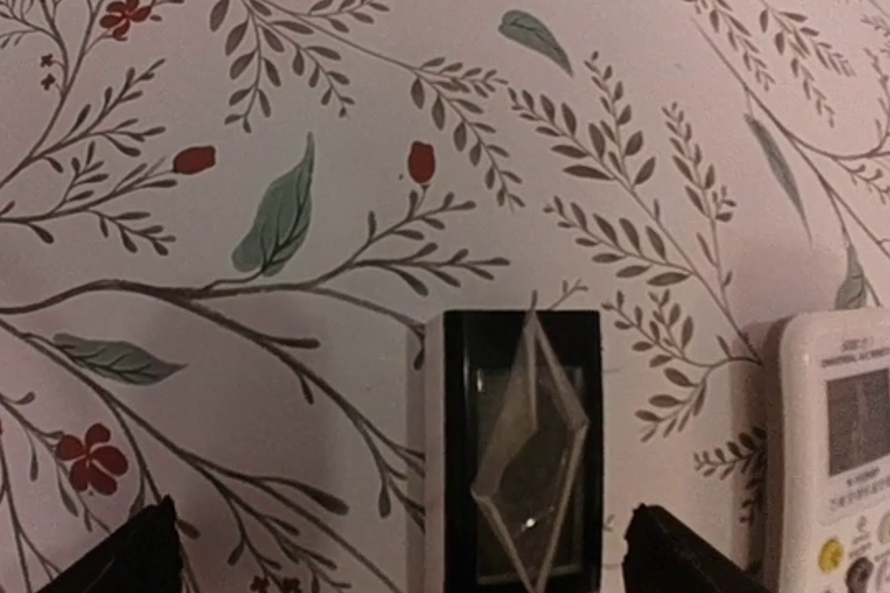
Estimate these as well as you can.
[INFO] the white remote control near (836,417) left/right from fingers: 0.10 meters to the right
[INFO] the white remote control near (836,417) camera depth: 0.10 meters
